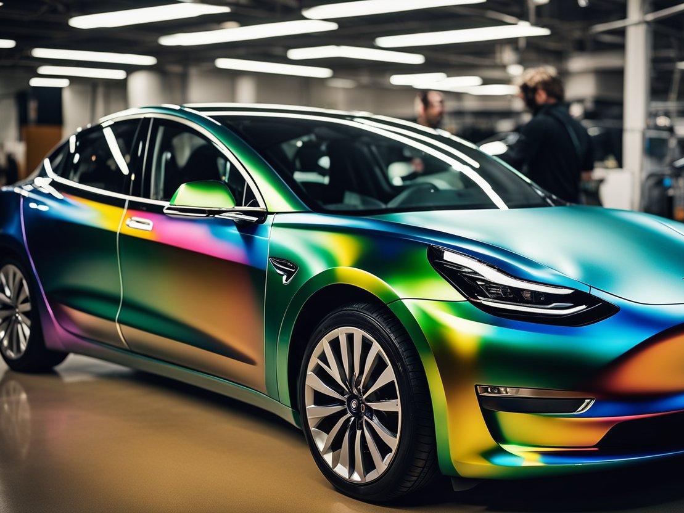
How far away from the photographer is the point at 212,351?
353cm

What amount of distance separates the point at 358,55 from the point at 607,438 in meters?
20.3

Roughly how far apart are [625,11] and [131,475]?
59.3 feet

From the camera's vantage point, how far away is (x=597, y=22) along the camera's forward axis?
62.4ft

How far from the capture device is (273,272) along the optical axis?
321 centimetres

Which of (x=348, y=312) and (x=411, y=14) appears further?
(x=411, y=14)

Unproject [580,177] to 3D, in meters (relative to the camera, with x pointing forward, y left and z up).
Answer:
(5.86, -1.52, 0.50)

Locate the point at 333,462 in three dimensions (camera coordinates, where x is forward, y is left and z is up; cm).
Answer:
(300, 3, -67)

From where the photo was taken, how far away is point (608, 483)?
3048 mm

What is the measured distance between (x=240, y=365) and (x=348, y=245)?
0.72 meters

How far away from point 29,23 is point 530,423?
18.4 metres

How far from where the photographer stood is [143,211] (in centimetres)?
392

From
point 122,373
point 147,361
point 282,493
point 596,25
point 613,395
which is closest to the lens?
point 613,395

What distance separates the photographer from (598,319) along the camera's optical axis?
2.56m

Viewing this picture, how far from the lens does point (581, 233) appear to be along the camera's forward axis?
307 centimetres

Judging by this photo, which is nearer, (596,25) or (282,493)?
(282,493)

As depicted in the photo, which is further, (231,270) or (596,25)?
(596,25)

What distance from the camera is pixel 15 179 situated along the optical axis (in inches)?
1002

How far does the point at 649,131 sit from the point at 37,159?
23032 millimetres

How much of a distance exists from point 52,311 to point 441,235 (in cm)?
239

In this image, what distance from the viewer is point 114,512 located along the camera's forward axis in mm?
2860

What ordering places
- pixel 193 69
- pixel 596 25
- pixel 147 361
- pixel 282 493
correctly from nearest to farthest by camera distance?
pixel 282 493, pixel 147 361, pixel 596 25, pixel 193 69

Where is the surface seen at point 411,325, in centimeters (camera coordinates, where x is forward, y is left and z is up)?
(268, -20, -20)
